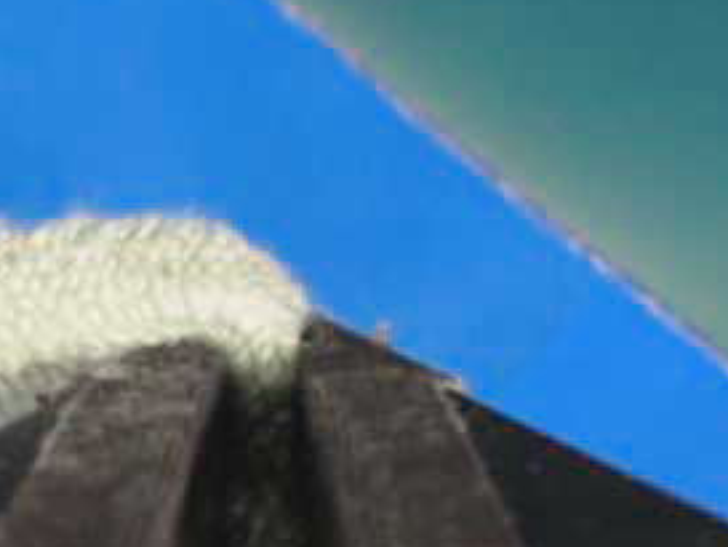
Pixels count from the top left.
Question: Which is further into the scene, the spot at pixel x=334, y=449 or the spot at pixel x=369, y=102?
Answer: The spot at pixel x=369, y=102 is more distant.

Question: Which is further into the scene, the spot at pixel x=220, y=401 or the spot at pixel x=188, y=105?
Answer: The spot at pixel x=188, y=105 is more distant.

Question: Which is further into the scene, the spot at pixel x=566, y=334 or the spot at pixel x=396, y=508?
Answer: The spot at pixel x=566, y=334 is more distant.

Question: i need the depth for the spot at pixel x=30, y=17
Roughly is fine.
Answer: Roughly 0.52 meters.

